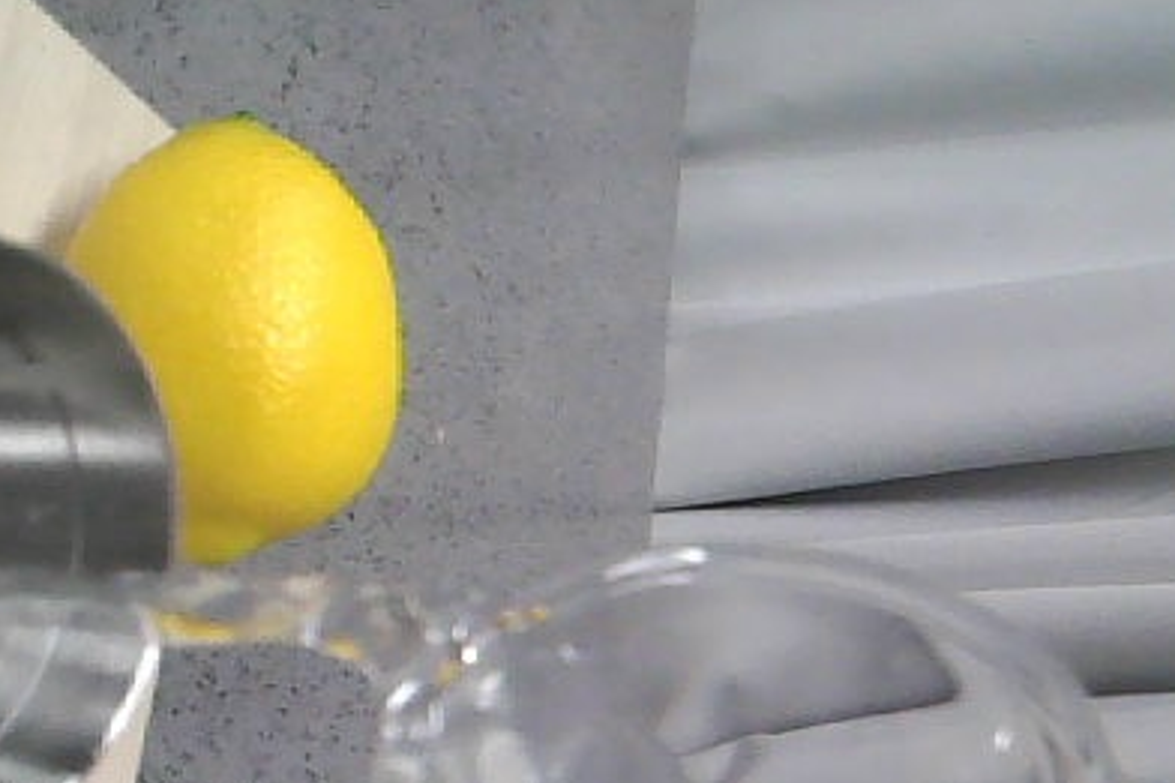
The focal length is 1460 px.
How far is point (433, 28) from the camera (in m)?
0.500
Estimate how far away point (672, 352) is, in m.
0.712
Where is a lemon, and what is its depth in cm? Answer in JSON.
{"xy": [235, 256], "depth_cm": 27.4}
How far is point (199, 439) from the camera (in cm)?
27.2
